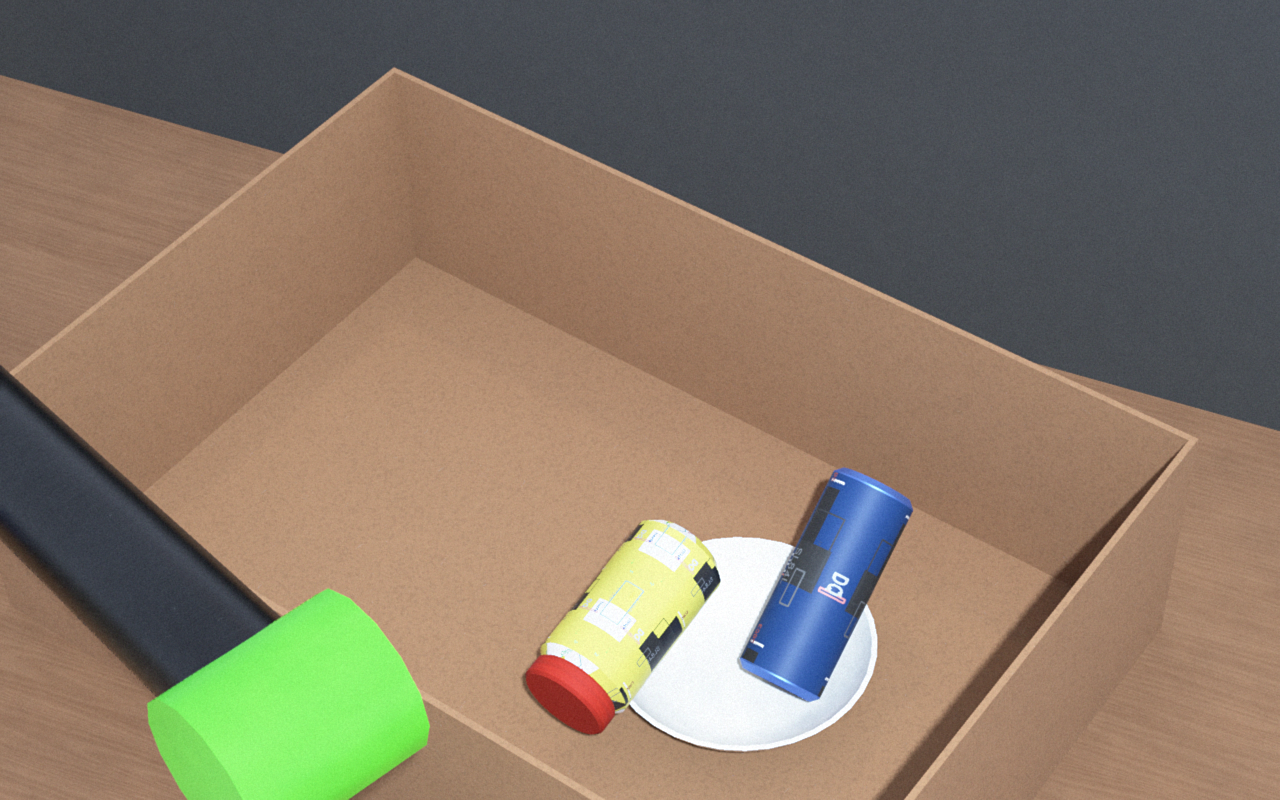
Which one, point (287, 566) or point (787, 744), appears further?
point (287, 566)

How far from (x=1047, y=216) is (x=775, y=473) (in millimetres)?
442

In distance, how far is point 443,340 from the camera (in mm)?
1750

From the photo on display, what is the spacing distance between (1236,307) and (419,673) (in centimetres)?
76.9

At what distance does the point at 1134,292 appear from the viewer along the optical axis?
1.995 metres

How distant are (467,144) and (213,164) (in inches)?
11.31

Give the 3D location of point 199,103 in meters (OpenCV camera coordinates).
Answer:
(-0.402, -0.271, 2.302)

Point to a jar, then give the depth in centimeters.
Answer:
[623, 625], 144.4 centimeters

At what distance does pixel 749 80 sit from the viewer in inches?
79.15

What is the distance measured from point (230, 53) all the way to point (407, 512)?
2.437 feet

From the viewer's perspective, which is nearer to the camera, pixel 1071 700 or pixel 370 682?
pixel 370 682

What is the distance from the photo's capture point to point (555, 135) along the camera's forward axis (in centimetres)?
214.2

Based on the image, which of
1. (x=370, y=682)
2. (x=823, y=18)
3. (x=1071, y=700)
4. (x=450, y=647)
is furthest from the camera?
(x=823, y=18)

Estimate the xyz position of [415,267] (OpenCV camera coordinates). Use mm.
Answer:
(-160, -95, 1803)

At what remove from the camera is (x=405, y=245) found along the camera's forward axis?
5.881 feet

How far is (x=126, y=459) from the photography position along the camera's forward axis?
5.329 ft

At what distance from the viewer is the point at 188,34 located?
2245 mm

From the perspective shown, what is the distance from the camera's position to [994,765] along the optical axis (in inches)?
53.94
